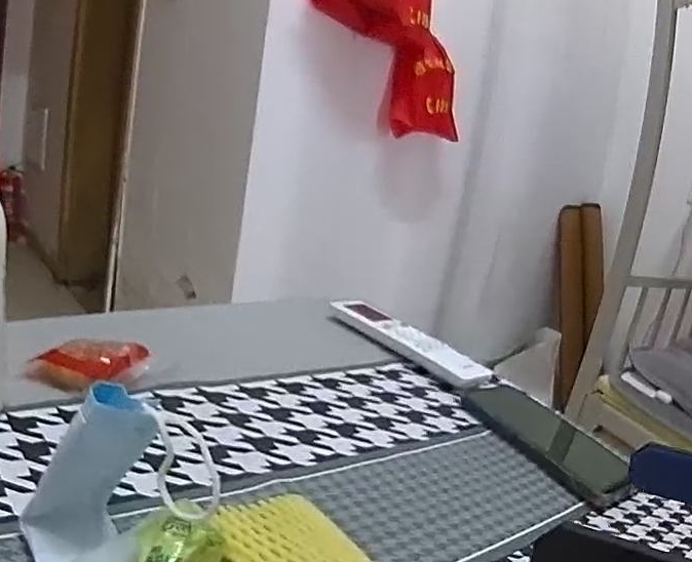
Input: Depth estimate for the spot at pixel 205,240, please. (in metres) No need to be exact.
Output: Approximately 1.66 metres.
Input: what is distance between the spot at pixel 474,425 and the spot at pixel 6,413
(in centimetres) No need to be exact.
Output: I'd say 36 centimetres.
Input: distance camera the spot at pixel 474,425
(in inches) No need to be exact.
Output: It's roughly 20 inches from the lens.
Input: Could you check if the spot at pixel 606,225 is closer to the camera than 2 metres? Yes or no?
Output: No.
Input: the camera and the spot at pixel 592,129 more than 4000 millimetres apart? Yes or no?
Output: No.
